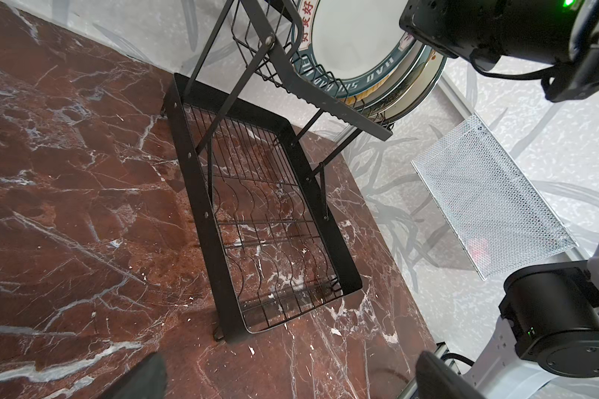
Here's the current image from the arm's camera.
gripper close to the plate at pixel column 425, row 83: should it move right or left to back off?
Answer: Left.
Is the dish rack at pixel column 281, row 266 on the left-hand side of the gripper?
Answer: Yes.
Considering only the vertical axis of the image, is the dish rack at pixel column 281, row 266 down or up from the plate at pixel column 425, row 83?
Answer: Down.
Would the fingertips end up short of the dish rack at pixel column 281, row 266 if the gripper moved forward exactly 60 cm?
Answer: No.
